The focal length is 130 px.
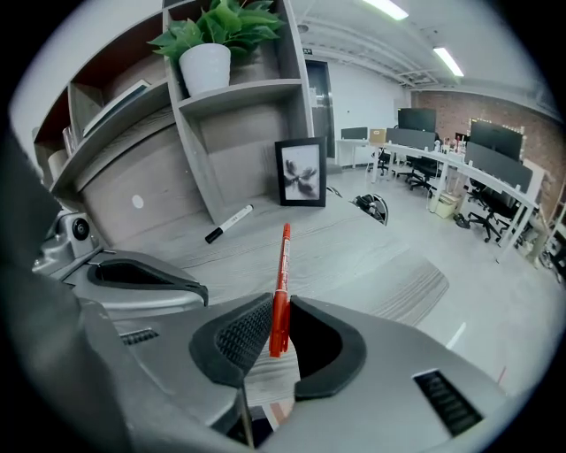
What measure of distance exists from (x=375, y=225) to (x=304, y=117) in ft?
0.864

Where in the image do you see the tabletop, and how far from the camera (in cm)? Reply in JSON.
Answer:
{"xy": [335, 248], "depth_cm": 19.7}

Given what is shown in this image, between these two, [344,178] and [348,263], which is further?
[344,178]

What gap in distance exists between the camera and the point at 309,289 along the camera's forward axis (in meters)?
0.150

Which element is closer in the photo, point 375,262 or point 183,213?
point 375,262

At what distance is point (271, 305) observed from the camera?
0.326 feet

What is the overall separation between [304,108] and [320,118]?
319.4 cm

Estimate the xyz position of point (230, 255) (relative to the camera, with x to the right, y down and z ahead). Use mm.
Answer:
(-91, 50, 218)

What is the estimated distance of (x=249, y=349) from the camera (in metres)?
0.067

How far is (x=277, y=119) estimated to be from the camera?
319 mm

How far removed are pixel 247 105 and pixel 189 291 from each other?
1.361 feet

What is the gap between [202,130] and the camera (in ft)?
0.938

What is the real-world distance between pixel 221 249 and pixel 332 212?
0.236m

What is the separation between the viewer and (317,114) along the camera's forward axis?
7.825 ft

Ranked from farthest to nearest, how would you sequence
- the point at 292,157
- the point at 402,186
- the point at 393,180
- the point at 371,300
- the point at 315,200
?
the point at 393,180, the point at 402,186, the point at 315,200, the point at 292,157, the point at 371,300

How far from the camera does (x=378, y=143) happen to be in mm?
1685

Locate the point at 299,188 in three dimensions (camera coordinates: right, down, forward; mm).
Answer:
(38, -90, 304)

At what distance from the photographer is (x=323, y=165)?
263 mm
